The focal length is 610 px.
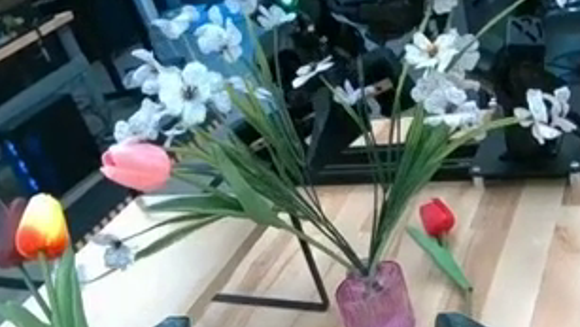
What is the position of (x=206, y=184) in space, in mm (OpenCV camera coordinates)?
(-63, 16, 458)

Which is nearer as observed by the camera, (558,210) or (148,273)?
(148,273)

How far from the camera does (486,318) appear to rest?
0.562m

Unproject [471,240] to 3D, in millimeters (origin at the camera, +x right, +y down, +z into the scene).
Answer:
(196, 85, 669)

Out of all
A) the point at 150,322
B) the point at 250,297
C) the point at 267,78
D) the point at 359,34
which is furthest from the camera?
the point at 250,297

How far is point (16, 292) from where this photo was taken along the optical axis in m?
2.610

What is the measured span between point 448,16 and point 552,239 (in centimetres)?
28.0

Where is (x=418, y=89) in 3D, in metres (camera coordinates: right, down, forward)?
(0.091, -0.051, 0.451)

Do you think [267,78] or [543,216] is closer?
[267,78]

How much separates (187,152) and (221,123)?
0.032 metres

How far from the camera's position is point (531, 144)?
0.731m

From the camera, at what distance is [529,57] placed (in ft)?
2.103

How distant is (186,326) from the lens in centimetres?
10.1

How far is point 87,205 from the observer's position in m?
3.131

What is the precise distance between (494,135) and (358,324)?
36.2 cm

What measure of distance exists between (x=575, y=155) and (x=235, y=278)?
16.47 inches

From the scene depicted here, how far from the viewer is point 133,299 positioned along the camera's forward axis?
50.3 centimetres

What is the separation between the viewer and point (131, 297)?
0.503 meters

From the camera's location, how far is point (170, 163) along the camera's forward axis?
0.432 m

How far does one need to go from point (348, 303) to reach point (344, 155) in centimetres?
37.8

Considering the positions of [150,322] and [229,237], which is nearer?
[150,322]

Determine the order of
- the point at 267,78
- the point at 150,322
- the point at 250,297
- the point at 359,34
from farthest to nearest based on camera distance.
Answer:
the point at 250,297
the point at 359,34
the point at 267,78
the point at 150,322

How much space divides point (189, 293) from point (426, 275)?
0.906 feet
